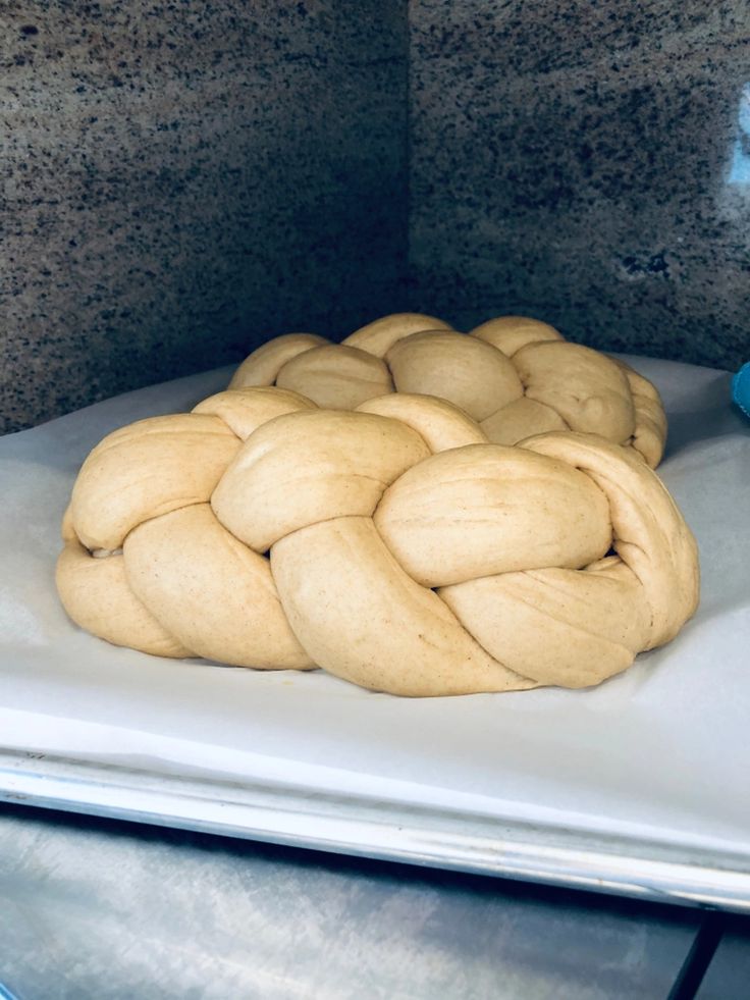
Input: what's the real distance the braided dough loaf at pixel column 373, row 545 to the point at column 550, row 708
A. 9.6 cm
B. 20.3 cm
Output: A
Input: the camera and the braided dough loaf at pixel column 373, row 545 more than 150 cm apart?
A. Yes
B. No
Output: B
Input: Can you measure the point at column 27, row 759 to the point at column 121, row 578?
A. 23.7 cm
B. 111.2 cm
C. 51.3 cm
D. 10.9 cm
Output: D
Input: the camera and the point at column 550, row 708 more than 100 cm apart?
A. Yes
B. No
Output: B
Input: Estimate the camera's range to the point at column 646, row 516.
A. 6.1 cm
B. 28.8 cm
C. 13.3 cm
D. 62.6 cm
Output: D
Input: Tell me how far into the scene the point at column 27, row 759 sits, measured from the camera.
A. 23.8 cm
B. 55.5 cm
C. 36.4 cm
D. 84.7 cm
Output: B
